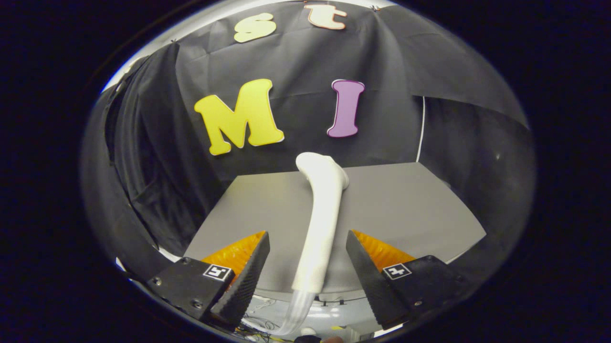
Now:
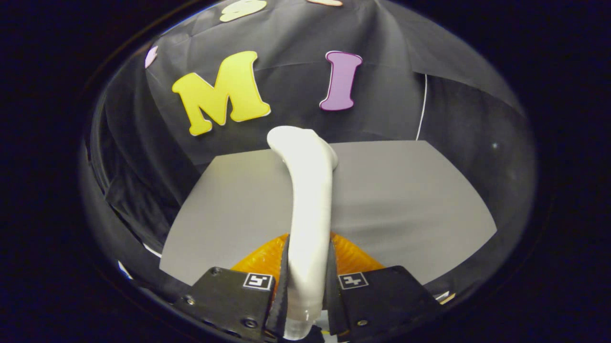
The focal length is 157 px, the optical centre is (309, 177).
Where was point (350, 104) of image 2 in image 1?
[355, 130]
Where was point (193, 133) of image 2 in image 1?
[212, 153]
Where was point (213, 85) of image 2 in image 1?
[233, 109]
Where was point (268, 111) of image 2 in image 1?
[282, 138]
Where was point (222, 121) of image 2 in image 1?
[240, 144]
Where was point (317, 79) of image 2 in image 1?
[325, 107]
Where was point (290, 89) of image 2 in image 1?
[302, 117]
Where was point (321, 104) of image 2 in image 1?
[328, 131]
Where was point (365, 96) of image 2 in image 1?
[368, 122]
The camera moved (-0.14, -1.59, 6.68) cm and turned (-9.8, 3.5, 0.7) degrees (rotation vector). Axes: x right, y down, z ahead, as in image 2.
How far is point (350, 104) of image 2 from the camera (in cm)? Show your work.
Same point in image 1: (355, 130)
Lens distortion: too large to triangulate
Depth by eye ≈ 57.1 cm
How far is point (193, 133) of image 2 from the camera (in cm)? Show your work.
Same point in image 1: (212, 153)
Lens distortion: too large to triangulate
Depth by eye ≈ 50.3 cm
